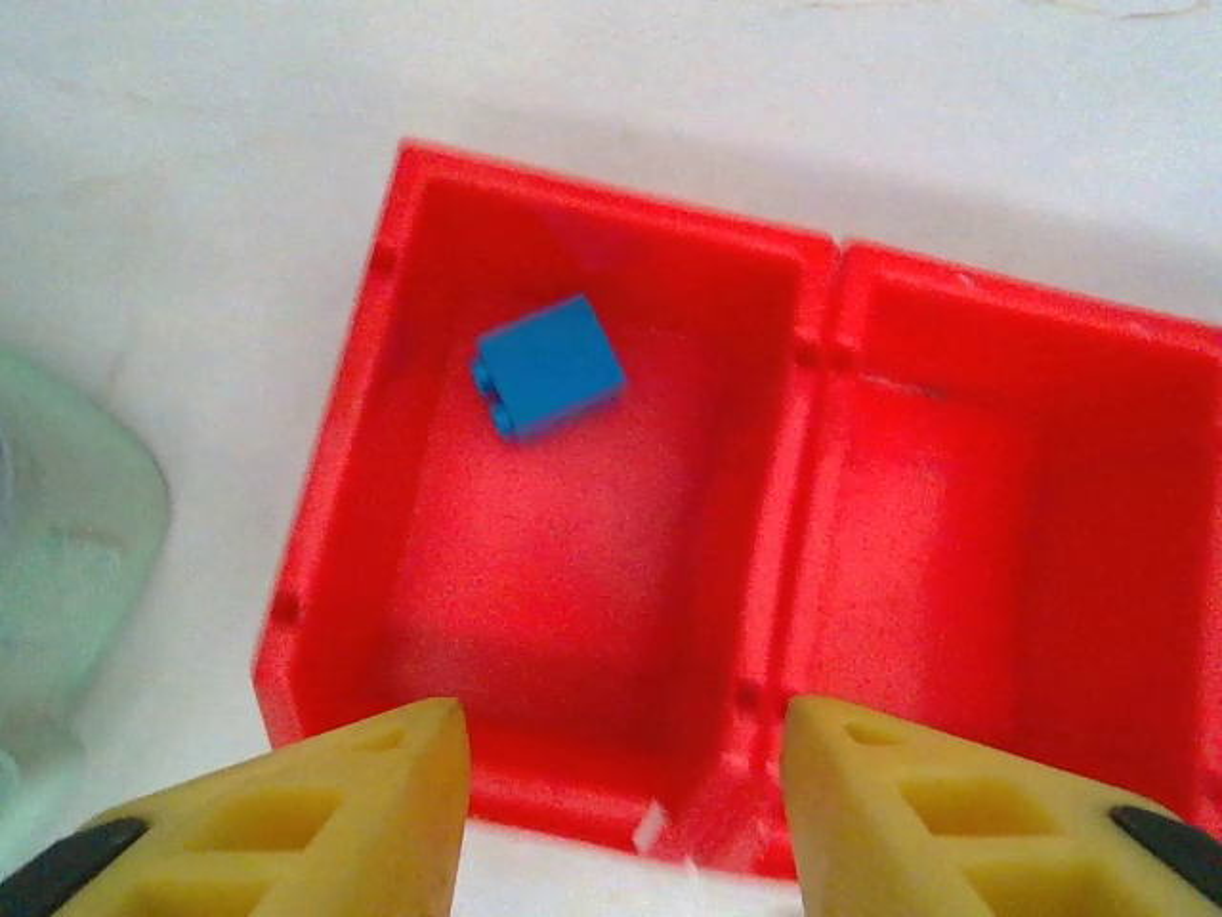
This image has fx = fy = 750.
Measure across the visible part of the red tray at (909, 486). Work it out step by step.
True size ≈ 17.7 cm
Edge pixels: (711, 867), (849, 248)
Size in the image = √((849 - 711)² + (867 - 248)²) = 634 px
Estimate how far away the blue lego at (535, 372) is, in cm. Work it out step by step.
True size ≈ 4.6 cm
Edge pixels: (484, 397), (606, 338)
Size in the image = √((606 - 484)² + (397 - 338)²) = 136 px
Depth = focal length × true size / size in the image = 750 × 4.6 / 136 = 25.4 cm
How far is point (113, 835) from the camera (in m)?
0.062
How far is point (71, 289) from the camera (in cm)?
26.1
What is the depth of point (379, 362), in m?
0.190
